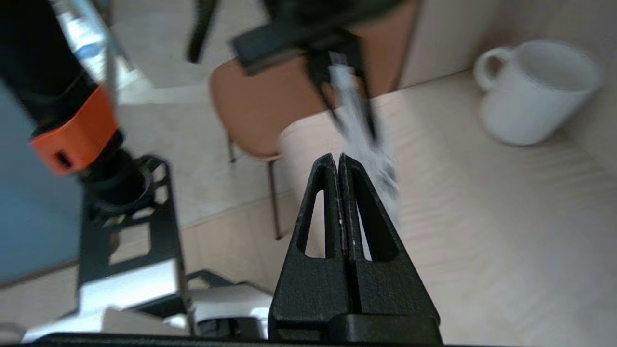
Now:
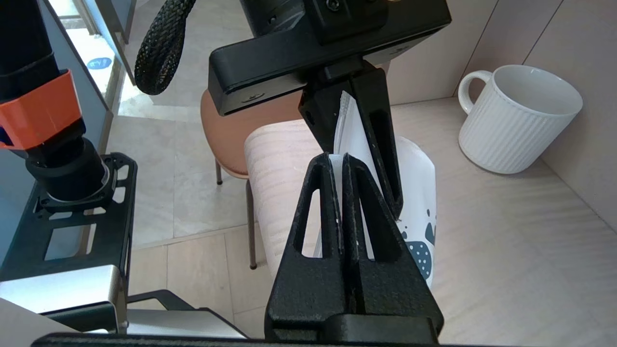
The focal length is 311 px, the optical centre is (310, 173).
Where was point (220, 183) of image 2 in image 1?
[233, 161]
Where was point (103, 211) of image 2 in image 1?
[150, 211]
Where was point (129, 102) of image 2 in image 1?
[128, 88]
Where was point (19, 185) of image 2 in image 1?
[51, 189]
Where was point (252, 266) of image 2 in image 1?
[277, 237]
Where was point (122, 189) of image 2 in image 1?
[162, 188]
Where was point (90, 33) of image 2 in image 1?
[73, 18]
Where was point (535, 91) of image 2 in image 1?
[552, 64]
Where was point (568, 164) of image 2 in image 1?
[583, 129]
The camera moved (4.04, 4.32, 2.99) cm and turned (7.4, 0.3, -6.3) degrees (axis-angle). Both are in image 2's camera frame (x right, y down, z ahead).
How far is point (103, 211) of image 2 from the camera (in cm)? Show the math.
Match in image 1: (150, 211)
Lens distortion: small
With the camera's turn undone = (150, 211) rotated by (-7.4, -0.3, 6.3) degrees = (139, 234)
Shift in x = 139 - 103 = 36 px
Pixels from centre = 139 - 310 = -171 px
Depth = (focal length × move right - pixels from centre × move ahead) / shift = (311 × 4.04 - (-171) × 2.99) / 36 = (1256.44 - (-511.29)) / 36 = 1767.73 / 36 = 49.1 cm
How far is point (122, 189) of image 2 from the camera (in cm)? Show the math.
Match in image 1: (162, 188)
Lens distortion: small
With the camera's turn undone = (162, 188) rotated by (-7.4, -0.3, 6.3) degrees = (155, 212)
Shift in x = 155 - 122 = 33 px
Pixels from centre = 155 - 310 = -155 px
Depth = (focal length × move right - pixels from centre × move ahead) / shift = (311 × 4.04 - (-155) × 2.99) / 33 = (1256.44 - (-463.45)) / 33 = 1719.89 / 33 = 52.1 cm
